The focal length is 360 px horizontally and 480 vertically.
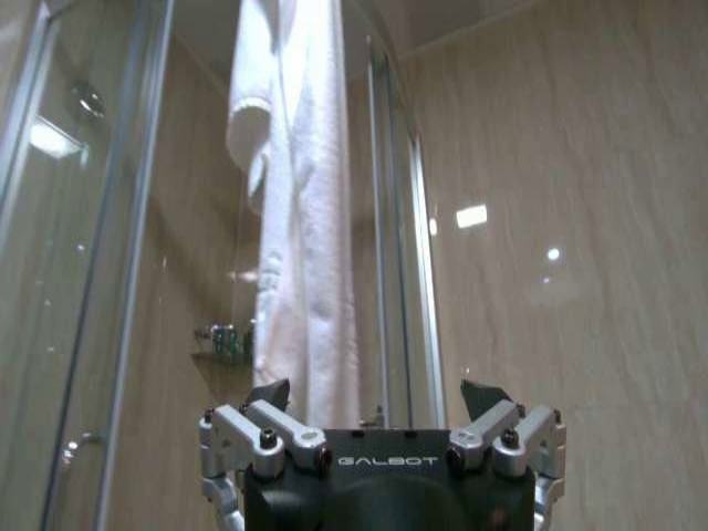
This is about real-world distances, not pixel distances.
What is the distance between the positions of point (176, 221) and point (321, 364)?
1.05 meters

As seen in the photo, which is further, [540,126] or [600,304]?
[540,126]

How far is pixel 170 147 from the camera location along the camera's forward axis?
1336 millimetres

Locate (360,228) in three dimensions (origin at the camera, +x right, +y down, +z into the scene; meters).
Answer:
(0.023, -0.117, 1.417)

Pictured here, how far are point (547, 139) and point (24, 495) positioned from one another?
57.77 inches

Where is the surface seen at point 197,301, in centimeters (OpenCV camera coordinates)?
(-58.4, 9.4, 134.8)

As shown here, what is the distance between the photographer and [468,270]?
3.939ft

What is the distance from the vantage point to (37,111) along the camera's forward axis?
0.89 meters

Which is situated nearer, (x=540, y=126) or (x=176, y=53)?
(x=540, y=126)

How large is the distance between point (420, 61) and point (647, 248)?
0.96 metres

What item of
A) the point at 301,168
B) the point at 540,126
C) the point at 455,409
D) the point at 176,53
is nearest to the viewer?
the point at 301,168

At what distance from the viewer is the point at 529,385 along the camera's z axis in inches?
40.43

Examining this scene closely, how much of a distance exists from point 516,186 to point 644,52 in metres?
0.53

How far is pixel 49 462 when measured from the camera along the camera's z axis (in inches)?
21.49

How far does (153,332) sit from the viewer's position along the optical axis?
1157 mm

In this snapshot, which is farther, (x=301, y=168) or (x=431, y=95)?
(x=431, y=95)

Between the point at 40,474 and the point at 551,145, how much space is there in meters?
1.44

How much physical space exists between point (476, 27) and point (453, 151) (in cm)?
42.5

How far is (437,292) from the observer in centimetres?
122.3

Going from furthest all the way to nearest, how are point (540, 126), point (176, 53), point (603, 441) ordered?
point (176, 53)
point (540, 126)
point (603, 441)

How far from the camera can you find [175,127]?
1371mm

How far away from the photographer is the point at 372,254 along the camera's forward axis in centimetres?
135.7

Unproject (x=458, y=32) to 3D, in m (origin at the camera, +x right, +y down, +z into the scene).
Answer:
(0.422, -0.712, 1.454)
